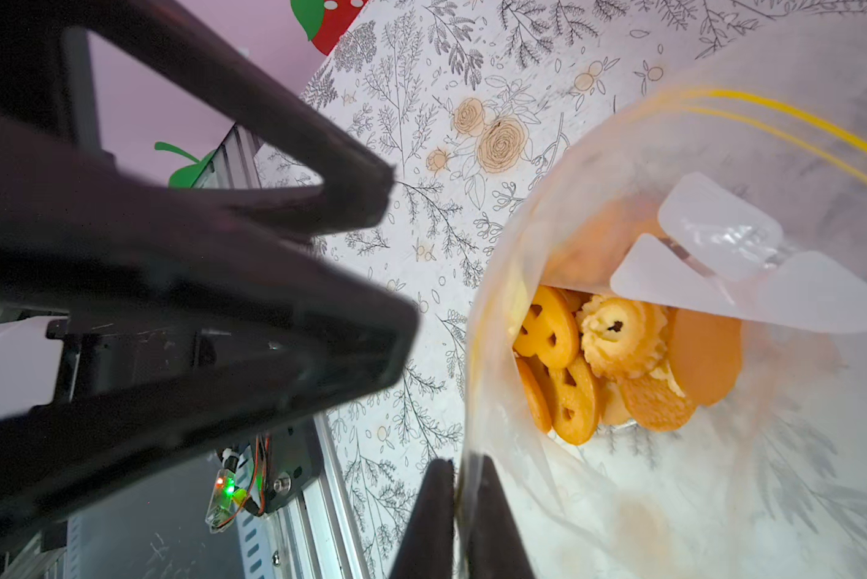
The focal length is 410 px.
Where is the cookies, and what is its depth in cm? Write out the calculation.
Position in the image: (609, 360)
Edges: (582, 335), (663, 341)
Apparent size = √((663 - 582)² + (341 - 335)²) = 81 px
Physical size ≈ 3.3 cm
Distance = focal length · physical size / apparent size = 410 · 3.3 / 81 = 16.7 cm
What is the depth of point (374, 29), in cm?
40.7
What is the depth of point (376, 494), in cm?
29.0
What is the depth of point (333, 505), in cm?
31.0
